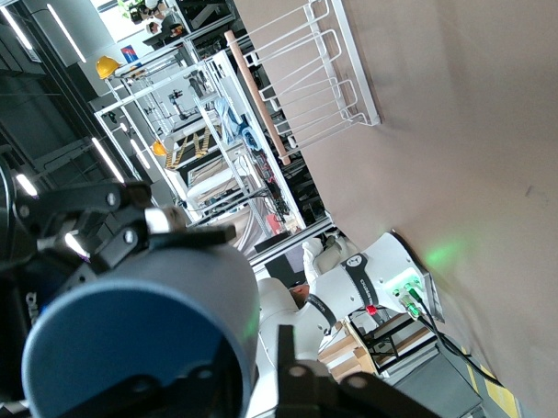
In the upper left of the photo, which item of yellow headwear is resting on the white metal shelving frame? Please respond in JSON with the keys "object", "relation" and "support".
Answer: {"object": "yellow hard hat", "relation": "on", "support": "white metal shelving frame"}
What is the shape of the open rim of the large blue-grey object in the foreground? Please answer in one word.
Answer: Round
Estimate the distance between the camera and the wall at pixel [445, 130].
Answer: It's 0.483 metres away.
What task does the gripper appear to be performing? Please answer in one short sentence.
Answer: The gripper appears to be holding or grasping a blue-grey cup-like object.
